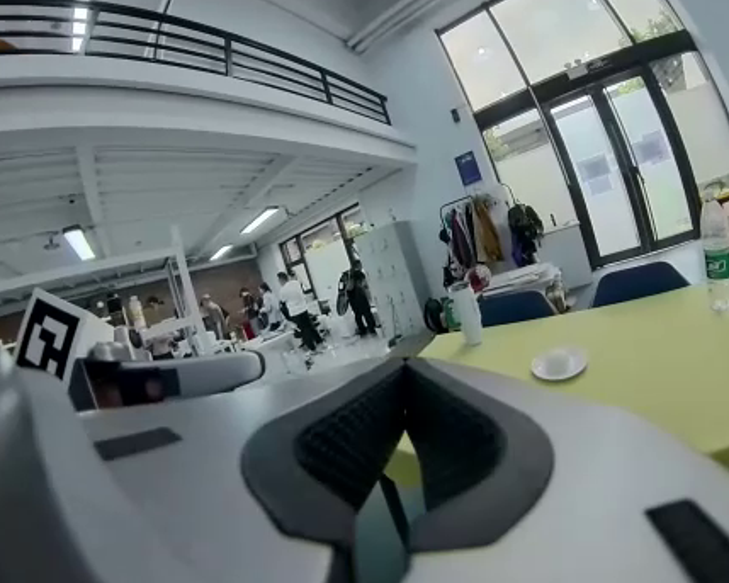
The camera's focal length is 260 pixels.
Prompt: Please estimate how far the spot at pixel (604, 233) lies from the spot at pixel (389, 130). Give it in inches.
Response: It's about 131.6 in.

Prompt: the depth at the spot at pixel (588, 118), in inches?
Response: That's 81.8 in.

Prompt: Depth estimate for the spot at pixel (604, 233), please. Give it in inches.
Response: Estimated at 97.3 in.

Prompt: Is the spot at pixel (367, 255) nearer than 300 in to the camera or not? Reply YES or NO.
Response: YES

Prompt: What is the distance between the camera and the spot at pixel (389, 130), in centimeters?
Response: Its depth is about 308.9 cm.

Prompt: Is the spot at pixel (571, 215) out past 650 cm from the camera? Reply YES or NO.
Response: NO

